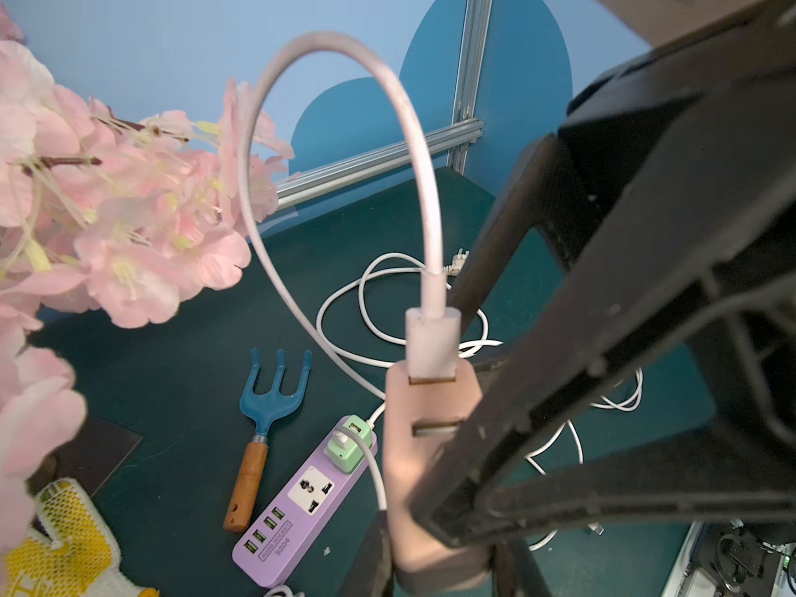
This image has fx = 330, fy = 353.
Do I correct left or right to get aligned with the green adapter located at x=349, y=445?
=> Left
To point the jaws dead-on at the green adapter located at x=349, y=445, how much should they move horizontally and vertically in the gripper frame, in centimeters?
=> Left 8.7 cm, down 15.7 cm
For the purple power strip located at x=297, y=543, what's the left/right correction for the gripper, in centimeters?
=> Left 12.7 cm
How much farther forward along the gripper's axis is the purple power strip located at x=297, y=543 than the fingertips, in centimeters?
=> 12.4 cm
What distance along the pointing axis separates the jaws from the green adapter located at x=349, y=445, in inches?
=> 7.0 in
